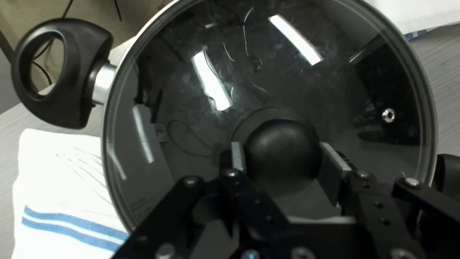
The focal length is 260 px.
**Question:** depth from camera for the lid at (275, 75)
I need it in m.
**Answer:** The camera is 0.186 m from the lid at (275, 75).

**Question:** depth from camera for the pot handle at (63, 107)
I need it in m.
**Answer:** The camera is 0.197 m from the pot handle at (63, 107).

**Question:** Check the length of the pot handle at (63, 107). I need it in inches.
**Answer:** Roughly 3.0 in at its longest.

